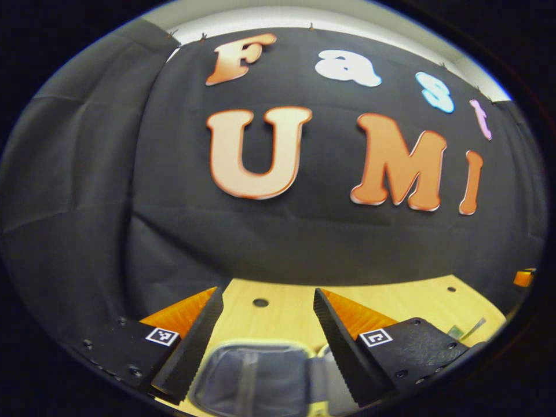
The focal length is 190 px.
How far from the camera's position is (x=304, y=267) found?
560 mm

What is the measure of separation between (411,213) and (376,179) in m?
0.184

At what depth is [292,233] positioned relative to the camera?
0.525 m

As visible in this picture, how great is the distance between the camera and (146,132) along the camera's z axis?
0.440 metres

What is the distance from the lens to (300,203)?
49.3 centimetres

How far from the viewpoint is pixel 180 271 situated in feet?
1.923

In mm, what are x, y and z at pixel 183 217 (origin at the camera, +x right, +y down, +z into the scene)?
(-296, 31, 530)

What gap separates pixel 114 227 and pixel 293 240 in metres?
0.586

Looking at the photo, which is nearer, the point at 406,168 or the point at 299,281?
the point at 406,168

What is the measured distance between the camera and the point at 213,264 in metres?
0.594

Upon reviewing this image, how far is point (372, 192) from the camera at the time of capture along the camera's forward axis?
45.4 centimetres

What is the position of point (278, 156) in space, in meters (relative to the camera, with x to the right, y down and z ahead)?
(0.003, -0.148, 0.450)

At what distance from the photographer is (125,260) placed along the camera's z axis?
47.9 cm

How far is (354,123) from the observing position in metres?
0.401

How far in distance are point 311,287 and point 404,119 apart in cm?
66.4

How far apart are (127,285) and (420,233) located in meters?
1.071

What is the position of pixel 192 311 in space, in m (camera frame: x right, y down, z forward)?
(-0.054, 0.075, 0.092)

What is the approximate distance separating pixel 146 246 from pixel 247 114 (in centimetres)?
59.7

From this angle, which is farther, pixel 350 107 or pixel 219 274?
pixel 219 274

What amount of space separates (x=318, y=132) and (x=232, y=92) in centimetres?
26.8
